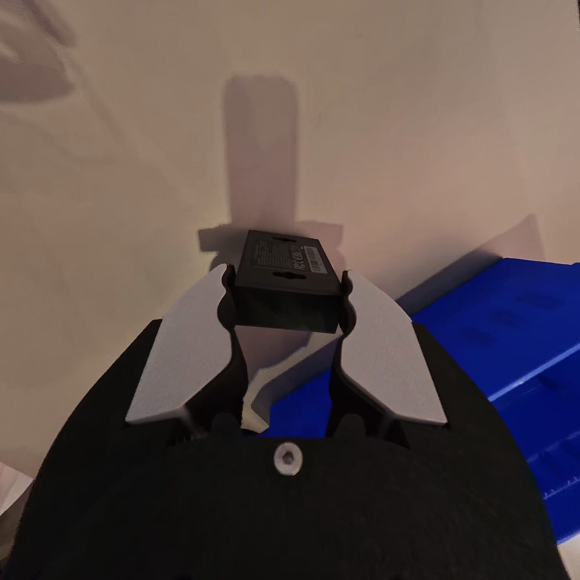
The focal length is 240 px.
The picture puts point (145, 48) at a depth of 142 millimetres.
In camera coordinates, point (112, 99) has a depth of 147 millimetres.
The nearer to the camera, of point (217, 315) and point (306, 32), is point (217, 315).
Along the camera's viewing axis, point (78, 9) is 132 millimetres out.
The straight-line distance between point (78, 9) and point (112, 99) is 41 millimetres.
